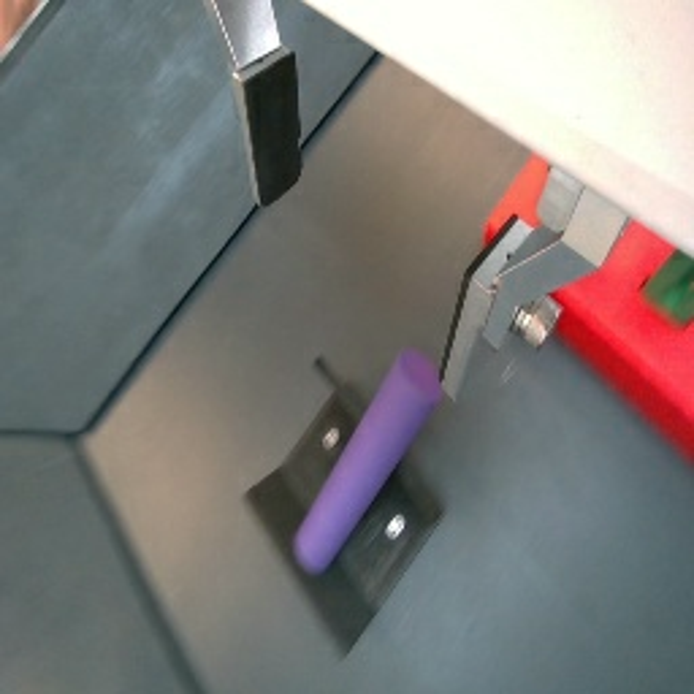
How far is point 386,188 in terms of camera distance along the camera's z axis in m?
0.412

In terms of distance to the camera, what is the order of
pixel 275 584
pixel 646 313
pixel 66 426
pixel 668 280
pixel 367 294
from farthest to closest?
pixel 66 426
pixel 367 294
pixel 275 584
pixel 646 313
pixel 668 280

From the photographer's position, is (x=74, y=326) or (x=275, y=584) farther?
(x=74, y=326)

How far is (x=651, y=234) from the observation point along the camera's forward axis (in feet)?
0.980

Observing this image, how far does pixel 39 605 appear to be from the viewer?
0.344m

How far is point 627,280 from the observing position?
11.67 inches

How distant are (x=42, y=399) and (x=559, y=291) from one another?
18.48 inches

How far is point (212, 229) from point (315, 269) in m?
0.111

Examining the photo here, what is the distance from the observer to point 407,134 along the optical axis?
0.419m

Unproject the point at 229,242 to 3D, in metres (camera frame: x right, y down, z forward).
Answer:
(-0.115, -0.081, 0.440)

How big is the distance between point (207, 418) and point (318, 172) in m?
0.216

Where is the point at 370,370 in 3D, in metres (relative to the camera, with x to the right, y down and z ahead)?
(0.027, 0.016, 0.378)

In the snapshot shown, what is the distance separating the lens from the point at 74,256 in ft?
1.297

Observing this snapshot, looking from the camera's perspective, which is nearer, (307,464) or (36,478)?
(307,464)

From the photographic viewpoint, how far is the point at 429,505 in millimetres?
282

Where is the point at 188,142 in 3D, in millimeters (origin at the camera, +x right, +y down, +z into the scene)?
(-145, -148, 405)

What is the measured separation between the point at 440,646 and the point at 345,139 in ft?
1.173

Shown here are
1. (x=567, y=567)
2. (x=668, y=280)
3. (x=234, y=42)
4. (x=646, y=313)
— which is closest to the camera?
(x=234, y=42)

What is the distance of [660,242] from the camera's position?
296mm

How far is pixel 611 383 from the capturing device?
1.072 feet

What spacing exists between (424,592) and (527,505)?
95 millimetres

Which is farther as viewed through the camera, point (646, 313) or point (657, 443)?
point (657, 443)

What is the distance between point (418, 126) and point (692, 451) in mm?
304
